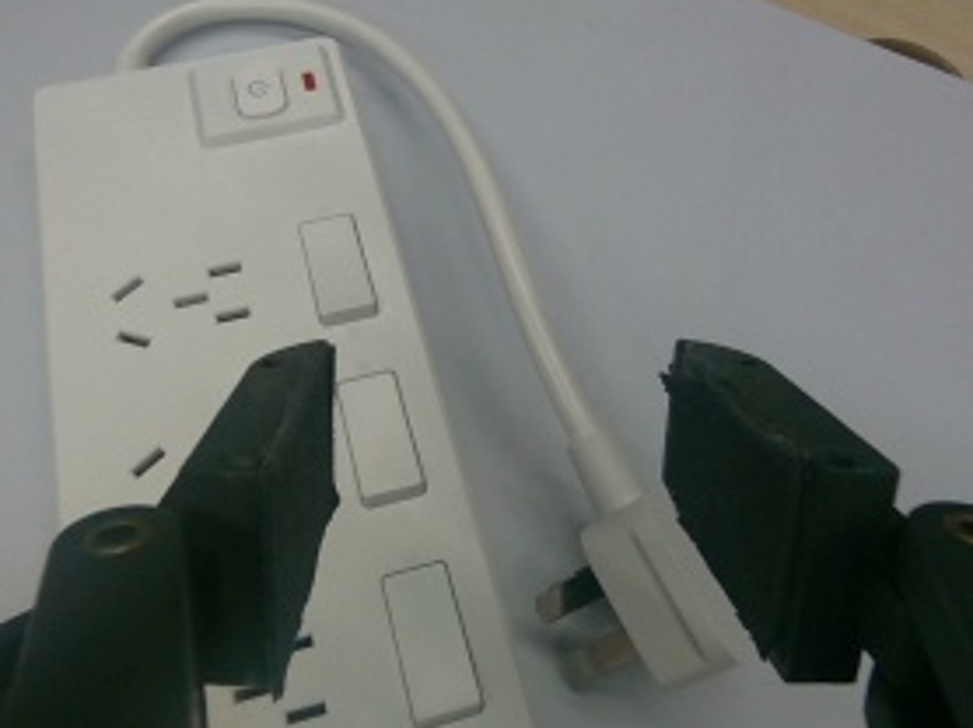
Q: With x growing to the right, is centre_x minus the power strip's x greater than zero?
A: yes
Q: If every pixel's y is replaced by the image height minus y, which side of the power strip does the switch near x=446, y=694 land on, left or right?
A: right
Q: Sweeping the switch away from the plug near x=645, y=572 means moving it which way in the image, right or left?
A: left
Q: If a loop walks image rows from top to bottom, which of the plug or the switch does it hit first?
A: the plug
Q: Scanning this image right to left, as in Arabic, would you reach the plug before or after the centre?
A: before
